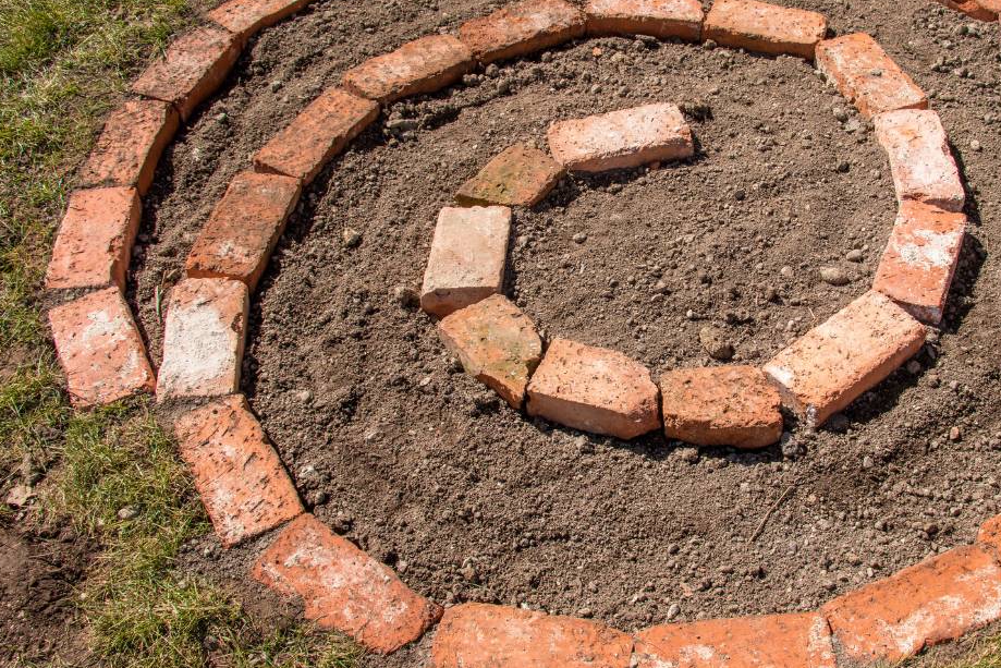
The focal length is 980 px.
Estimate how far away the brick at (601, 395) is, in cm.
280.3
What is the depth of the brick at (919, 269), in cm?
307.4
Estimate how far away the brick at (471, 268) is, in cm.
313.1
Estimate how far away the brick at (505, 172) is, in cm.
339.1
